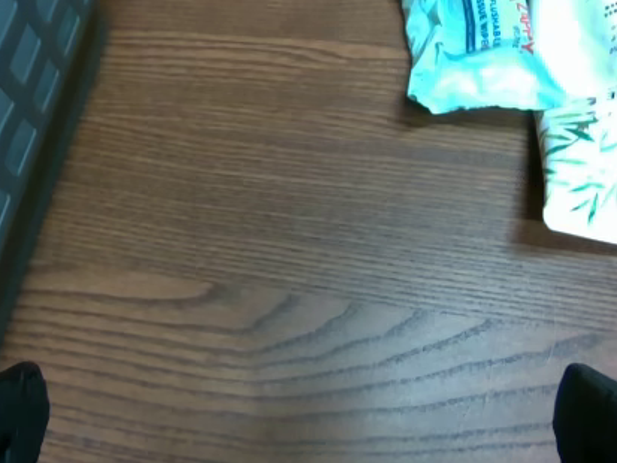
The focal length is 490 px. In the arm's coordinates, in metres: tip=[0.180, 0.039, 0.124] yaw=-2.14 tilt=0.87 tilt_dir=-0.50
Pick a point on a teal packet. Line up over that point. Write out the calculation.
Teal packet: at (475, 66)
Where the gripper would land: (315, 413)
Gap right in the image ≈ 0.084 m
Gap up in the image ≈ 0.163 m
Image right, in the arm's axes = (cos(yaw), sin(yaw)) = (cos(-2.14), sin(-2.14)) = (-0.539, -0.842)
Image up, in the arm's axes = (-sin(yaw), cos(yaw)) = (0.842, -0.539)
Move = gap right × image right + gap up × image up = 0.084 × (-0.539, -0.842) + 0.163 × (0.842, -0.539) = (0.092, -0.159) m
Goal = tip + move = (0.180, 0.039) + (0.092, -0.159) = (0.272, -0.120) m
Distance to move = √(0.092² + (-0.159)²) = 0.184 m
Lined up before the move (within 0.02 m)? 0.184 ≥ 0.02, so no
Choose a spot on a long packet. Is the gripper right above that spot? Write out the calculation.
Long packet: at (601, 135)
Where the gripper would land: (315, 413)
Gap right in the image ≈ 0.136 m
Gap up in the image ≈ 0.120 m
Image right, in the arm's axes = (cos(yaw), sin(yaw)) = (cos(-2.14), sin(-2.14)) = (-0.539, -0.842)
Image up, in the arm's axes = (-sin(yaw), cos(yaw)) = (0.842, -0.539)
Move = gap right × image right + gap up × image up = 0.136 × (-0.539, -0.842) + 0.120 × (0.842, -0.539) = (0.028, -0.179) m
Goal = tip + move = (0.180, 0.039) + (0.028, -0.179) = (0.208, -0.140) m
Distance to move = √(0.028² + (-0.179)²) = 0.181 m
Lined up (within 0.02 m)? 0.181 ≥ 0.02, so no
